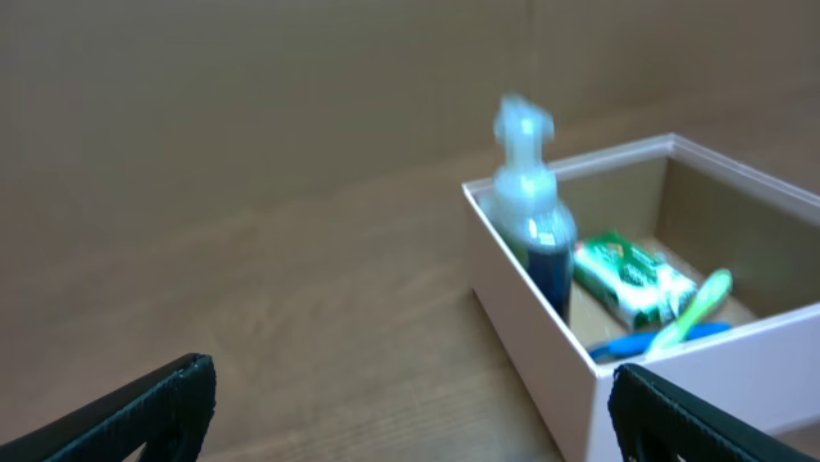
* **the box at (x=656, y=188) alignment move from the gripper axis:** right 21.3 centimetres and down 5.1 centimetres
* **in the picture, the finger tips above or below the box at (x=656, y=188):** below
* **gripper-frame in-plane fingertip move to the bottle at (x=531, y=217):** right 7.7 centimetres and down 3.6 centimetres
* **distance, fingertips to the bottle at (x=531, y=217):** 19.1 centimetres
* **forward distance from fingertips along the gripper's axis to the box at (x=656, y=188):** 26.9 centimetres
